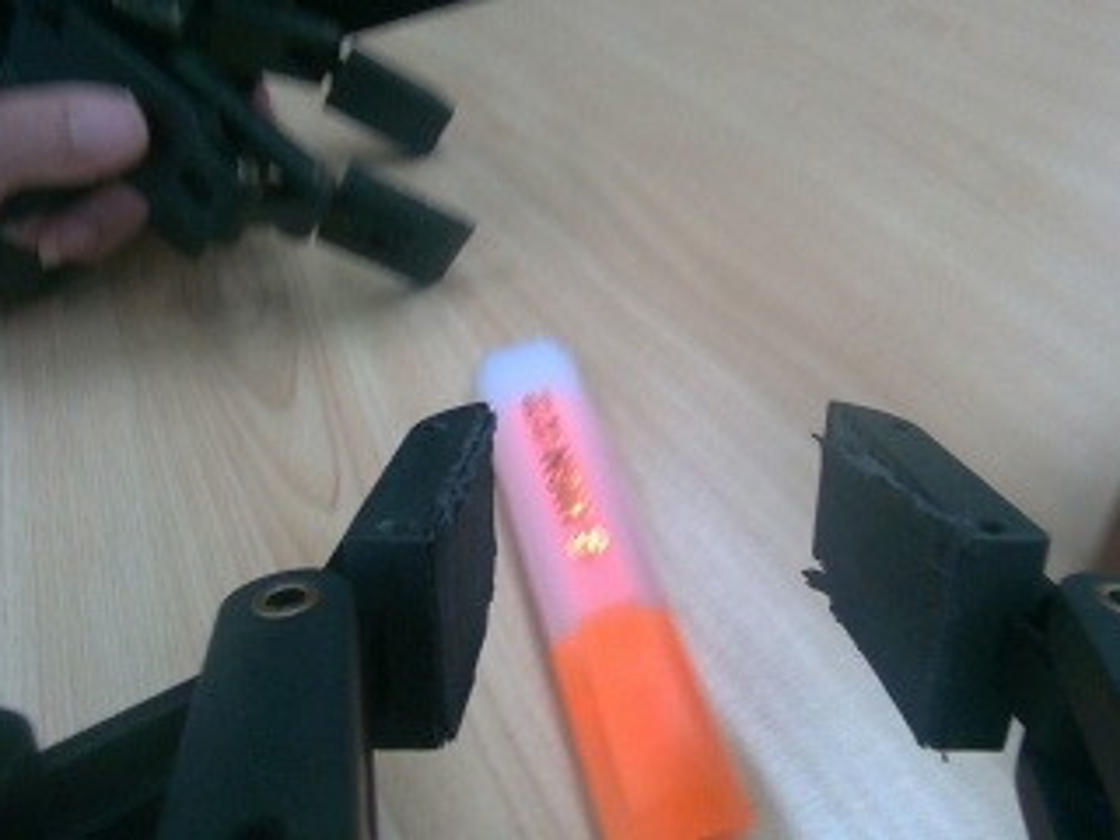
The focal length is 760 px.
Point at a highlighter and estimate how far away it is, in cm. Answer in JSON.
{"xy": [635, 701], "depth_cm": 14.0}
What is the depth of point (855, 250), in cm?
23.0
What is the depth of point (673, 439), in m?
0.19
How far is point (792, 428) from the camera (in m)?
0.19
